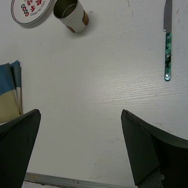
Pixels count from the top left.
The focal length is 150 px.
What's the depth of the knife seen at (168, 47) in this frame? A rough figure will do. 36 centimetres
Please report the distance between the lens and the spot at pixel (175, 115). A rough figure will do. 34 centimetres
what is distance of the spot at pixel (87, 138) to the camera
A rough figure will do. 40 centimetres
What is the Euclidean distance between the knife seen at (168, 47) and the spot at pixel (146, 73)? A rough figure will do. 8 centimetres
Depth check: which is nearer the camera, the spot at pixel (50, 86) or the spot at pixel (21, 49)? the spot at pixel (50, 86)
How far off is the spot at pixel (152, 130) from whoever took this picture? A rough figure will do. 10 centimetres
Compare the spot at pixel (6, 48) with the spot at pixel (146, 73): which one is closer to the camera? the spot at pixel (146, 73)
